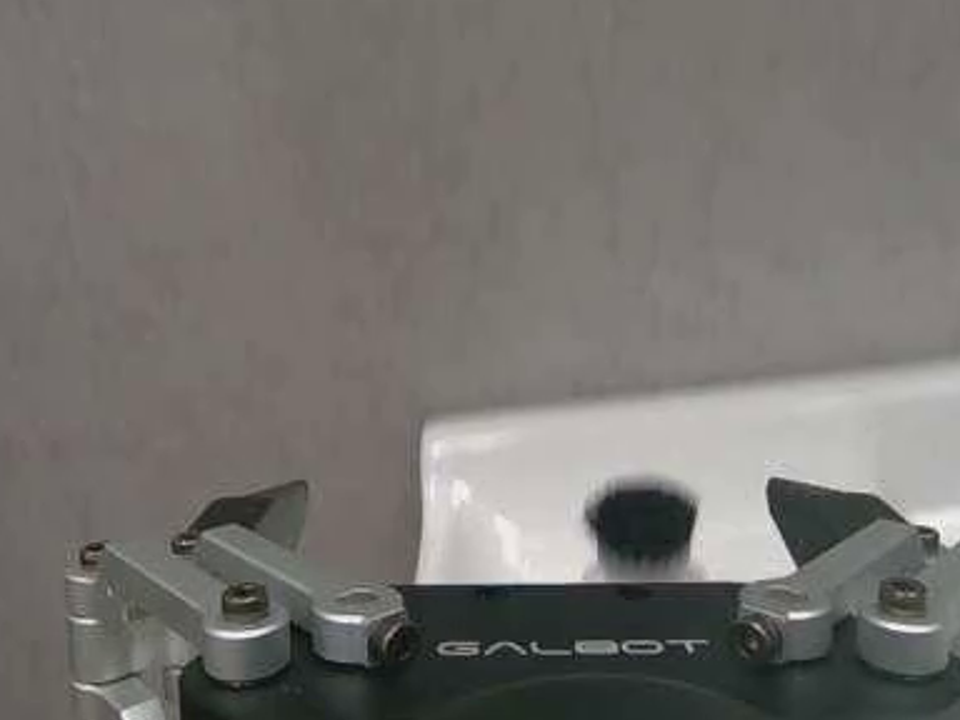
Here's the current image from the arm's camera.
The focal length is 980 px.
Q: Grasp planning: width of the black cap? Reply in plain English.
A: About 1.2 in across.
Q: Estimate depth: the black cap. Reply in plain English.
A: About 10.8 in from the camera.
